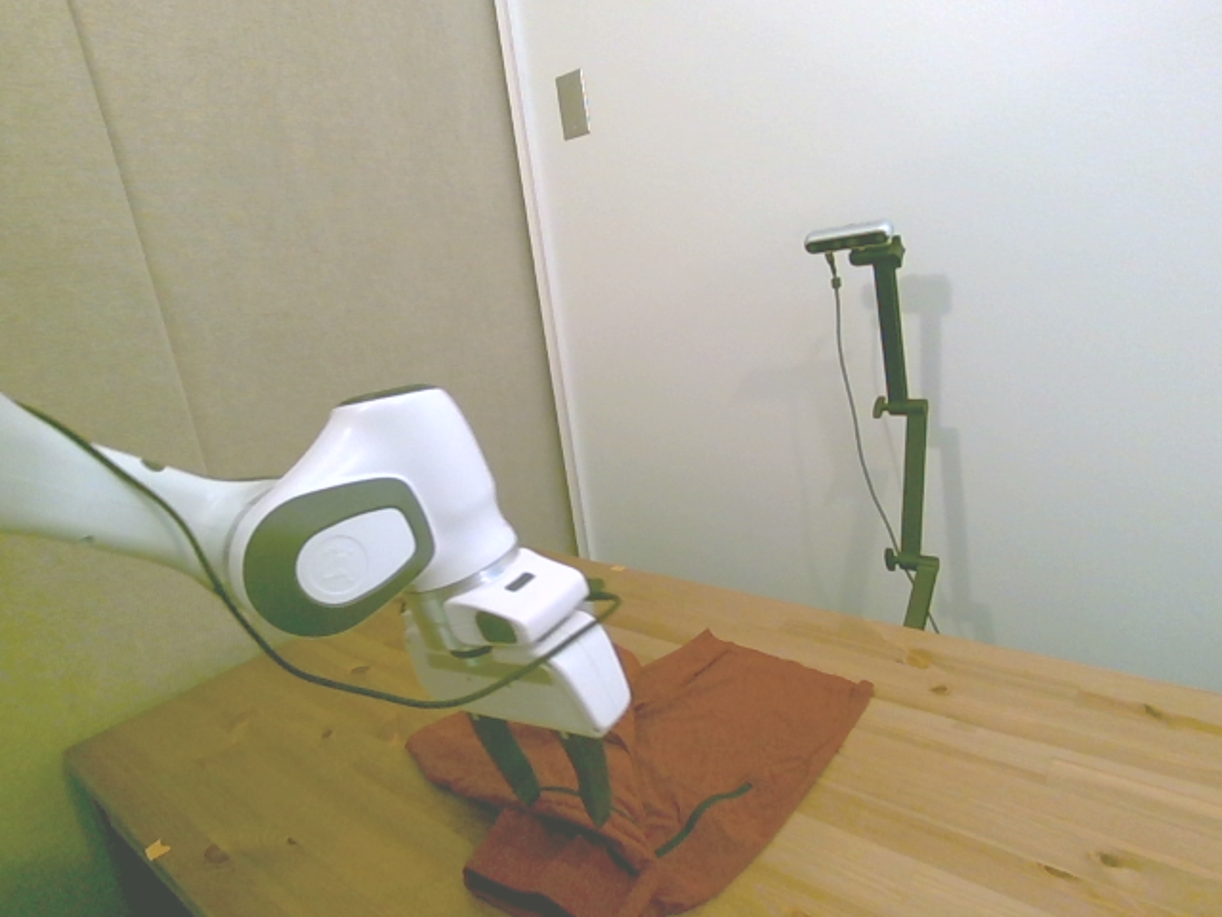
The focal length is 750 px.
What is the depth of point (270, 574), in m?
0.42
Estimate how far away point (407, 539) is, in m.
0.47
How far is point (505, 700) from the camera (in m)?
0.55
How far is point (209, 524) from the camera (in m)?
0.51
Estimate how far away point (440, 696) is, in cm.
60.4
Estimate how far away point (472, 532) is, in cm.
51.3
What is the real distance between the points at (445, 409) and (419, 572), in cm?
11.2
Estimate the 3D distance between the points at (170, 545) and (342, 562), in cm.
14.3
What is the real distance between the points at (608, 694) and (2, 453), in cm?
36.7
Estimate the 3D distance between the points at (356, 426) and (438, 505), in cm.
7.2
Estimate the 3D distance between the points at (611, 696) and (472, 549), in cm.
13.7
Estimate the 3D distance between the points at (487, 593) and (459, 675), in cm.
10.9
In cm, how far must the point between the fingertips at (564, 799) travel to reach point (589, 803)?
4.6
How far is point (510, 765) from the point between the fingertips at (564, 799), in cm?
5.0
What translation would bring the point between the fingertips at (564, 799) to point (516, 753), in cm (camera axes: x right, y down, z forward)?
-4.0, -3.1, 1.4
